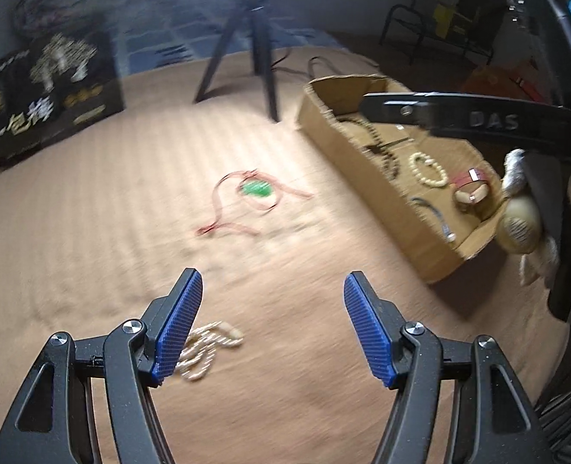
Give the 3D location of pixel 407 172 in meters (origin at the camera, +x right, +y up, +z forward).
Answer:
(0.158, 0.072, 0.313)

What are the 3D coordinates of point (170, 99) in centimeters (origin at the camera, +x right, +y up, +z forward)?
(-16.9, 19.4, 33.2)

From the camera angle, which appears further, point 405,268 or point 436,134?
point 405,268

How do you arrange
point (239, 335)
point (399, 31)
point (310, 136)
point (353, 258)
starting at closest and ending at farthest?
point (239, 335), point (353, 258), point (310, 136), point (399, 31)

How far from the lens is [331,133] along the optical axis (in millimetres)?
260

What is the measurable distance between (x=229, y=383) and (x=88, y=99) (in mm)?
373

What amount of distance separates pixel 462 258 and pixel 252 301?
0.586ft

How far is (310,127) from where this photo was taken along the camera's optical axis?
297 millimetres

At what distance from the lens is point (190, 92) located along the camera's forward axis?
0.346m

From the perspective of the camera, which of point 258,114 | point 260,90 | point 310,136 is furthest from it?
point 260,90

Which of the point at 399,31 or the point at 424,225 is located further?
the point at 399,31

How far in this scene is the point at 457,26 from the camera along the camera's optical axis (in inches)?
50.53

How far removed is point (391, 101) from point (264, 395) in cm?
21.6

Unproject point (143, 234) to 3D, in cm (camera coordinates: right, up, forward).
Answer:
(-13.2, -0.4, 22.4)

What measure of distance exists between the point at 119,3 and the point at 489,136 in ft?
3.554

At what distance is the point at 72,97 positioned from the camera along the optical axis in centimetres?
23.6

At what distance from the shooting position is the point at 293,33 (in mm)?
572

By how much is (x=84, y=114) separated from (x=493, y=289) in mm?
582

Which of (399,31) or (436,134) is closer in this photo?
(436,134)

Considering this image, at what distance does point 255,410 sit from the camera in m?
0.168

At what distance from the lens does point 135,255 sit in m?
0.213

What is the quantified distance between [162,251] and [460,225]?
334 millimetres

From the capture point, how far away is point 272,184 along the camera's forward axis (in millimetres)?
276
